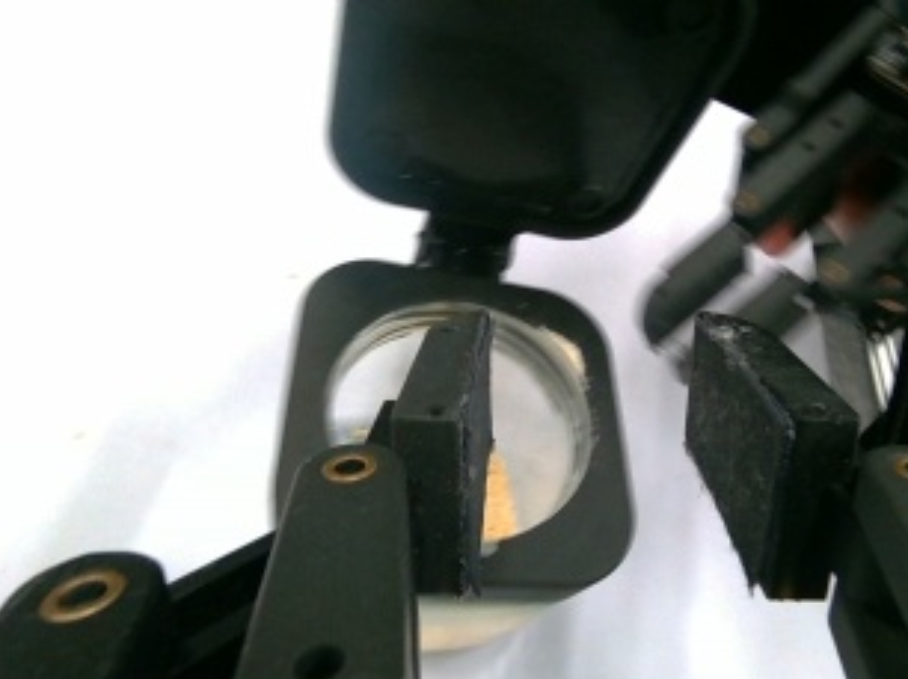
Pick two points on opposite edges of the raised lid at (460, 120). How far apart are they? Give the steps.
True size ≈ 7.6 cm
Edges: (330, 120), (695, 120)
Apparent size = 695 − 330 = 365 px
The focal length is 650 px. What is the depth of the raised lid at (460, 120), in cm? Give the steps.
Distance = focal length × true size ÷ apparent size = 650 × 7.6 ÷ 365 = 13.5 cm
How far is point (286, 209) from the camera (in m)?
0.253
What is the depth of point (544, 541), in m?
0.128
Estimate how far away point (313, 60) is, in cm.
30.3
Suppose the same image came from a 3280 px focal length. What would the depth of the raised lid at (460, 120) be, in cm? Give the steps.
Distance = focal length × true size ÷ apparent size = 3280 × 7.6 ÷ 365 = 68.3 cm
